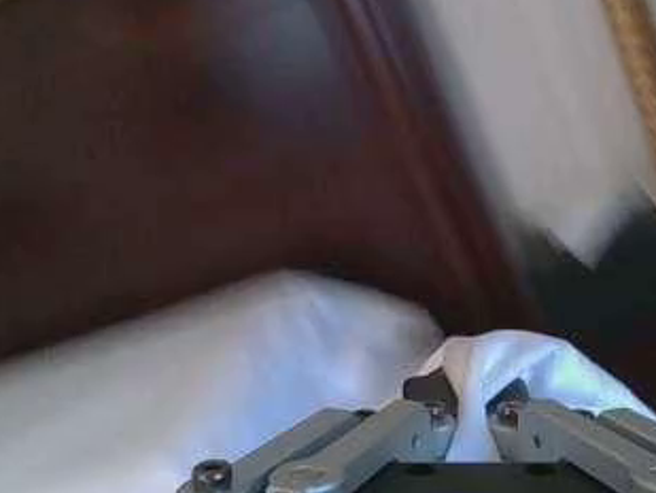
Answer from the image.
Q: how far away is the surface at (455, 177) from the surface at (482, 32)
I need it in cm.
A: 22.4cm
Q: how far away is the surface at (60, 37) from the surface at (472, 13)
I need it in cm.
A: 53.2cm
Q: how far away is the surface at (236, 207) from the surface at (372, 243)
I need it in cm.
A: 18.1cm
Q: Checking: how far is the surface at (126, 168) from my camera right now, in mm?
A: 1101mm
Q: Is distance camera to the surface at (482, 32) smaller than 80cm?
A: nope
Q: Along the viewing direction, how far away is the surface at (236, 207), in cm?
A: 108.8cm
